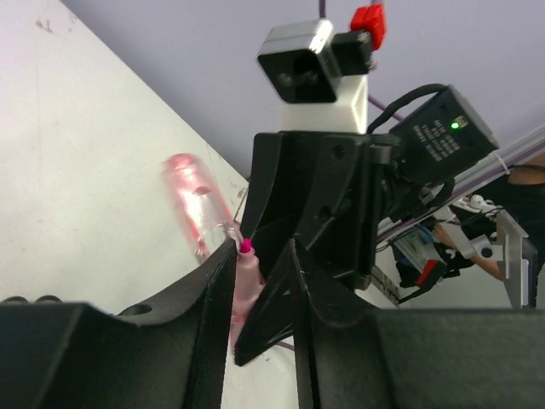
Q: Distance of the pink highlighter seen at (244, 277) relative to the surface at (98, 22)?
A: 0.712 metres
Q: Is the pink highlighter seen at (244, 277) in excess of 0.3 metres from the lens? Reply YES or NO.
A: NO
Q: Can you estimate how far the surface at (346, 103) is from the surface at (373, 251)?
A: 0.090 metres
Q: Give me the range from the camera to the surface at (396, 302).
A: 1.002 metres
